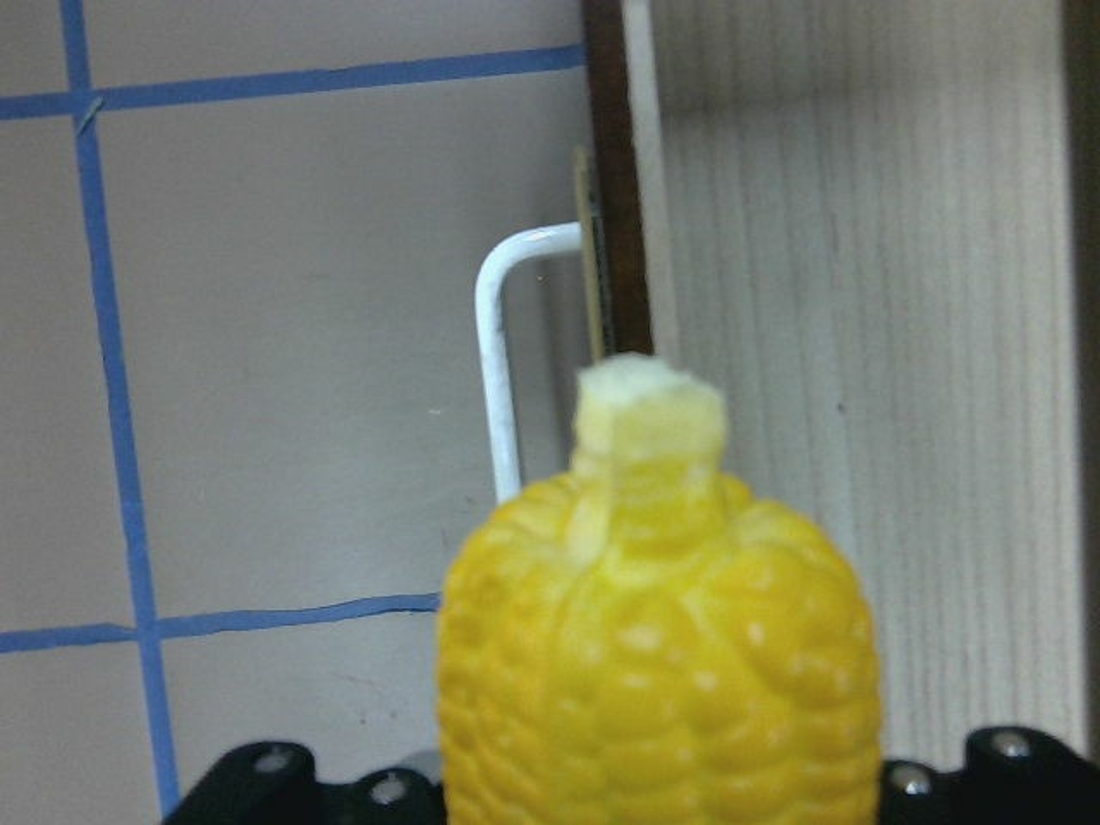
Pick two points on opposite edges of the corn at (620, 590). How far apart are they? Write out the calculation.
Physical size ≈ 5.4 cm
Edges: (446, 590), (858, 590)
Apparent size = 858 - 446 = 412 px
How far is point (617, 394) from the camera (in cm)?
10.7
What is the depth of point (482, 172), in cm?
37.1
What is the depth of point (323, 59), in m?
0.366
